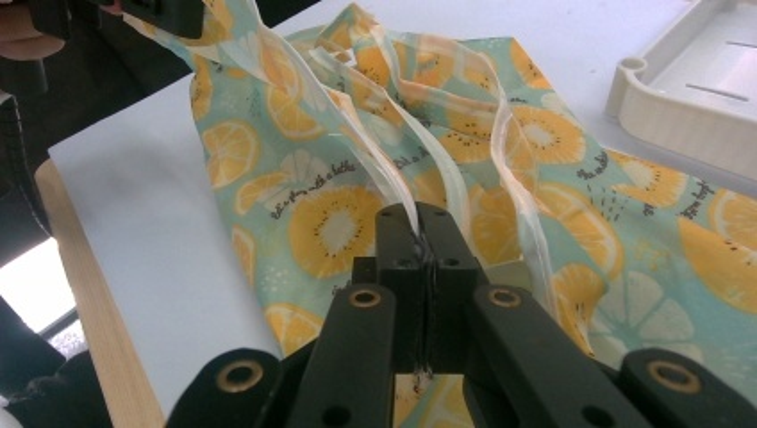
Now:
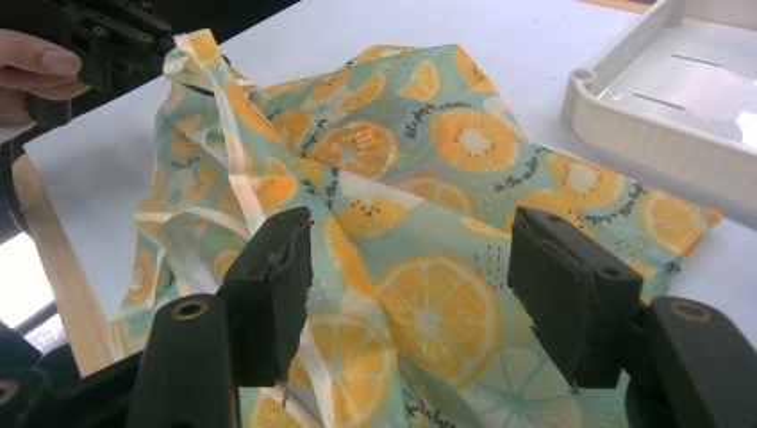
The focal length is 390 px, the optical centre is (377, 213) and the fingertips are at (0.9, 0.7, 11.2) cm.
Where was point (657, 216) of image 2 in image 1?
[729, 218]
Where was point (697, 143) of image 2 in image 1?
out of view
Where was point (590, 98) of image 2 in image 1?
[643, 90]
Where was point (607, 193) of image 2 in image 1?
[667, 193]
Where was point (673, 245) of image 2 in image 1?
[752, 250]
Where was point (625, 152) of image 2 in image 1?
[683, 148]
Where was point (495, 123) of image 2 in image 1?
[556, 119]
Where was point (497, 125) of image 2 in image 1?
[558, 121]
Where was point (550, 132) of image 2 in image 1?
[595, 128]
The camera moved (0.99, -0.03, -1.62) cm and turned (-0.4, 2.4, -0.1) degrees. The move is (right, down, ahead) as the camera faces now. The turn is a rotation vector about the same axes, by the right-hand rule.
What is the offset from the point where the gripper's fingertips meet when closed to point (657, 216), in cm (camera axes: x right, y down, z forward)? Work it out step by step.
Same point in image 1: (729, 218)
Lens distortion: small
Corrected for the turn = (729, 218) rotated by (0.4, -2.4, 0.1) degrees = (700, 216)
Shift in x = 700 − 657 = 43 px
Pixels from centre = 700 − 377 = 323 px
Depth = (focal length × move right − pixels from centre × move ahead) ÷ shift = (390 × 0.99 − 323 × (-1.62)) ÷ 43 = (386.1 − (-523.26)) ÷ 43 = 909.36 ÷ 43 = 21.1 cm
Right of the camera ≈ 15.3 cm
Down from the camera ≈ 0.2 cm
From the fingertips = (right, down, depth) − fingertips = (15.3, 0.2, 21.1) − (0.9, 0.7, 11.2) = (14.4, -0.5, 9.9) cm
If I closed now, would that point be between the fingertips? no
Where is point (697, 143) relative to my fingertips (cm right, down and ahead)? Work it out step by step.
Same point in image 1: out of view, so can't triangulate
Depth ≈ 21.7 cm
Right of the camera ≈ 18.0 cm
Down from the camera ≈ -3.9 cm
From the fingertips = (right, down, depth) − fingertips = (18.0, -3.9, 21.7) − (0.9, 0.7, 11.2) = (17.1, -4.6, 10.5) cm
If I closed now, would that point be between the fingertips? no
